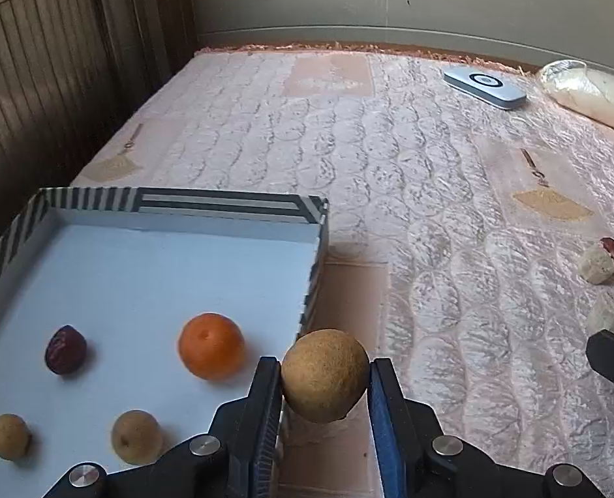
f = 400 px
In camera coordinates, the point at [509, 433] has a depth of 16.0 centimetres.
The point at [430, 96] has a depth from the camera of 41.2 centimetres.
In camera coordinates, the point at [361, 242] has a depth of 25.3 centimetres.
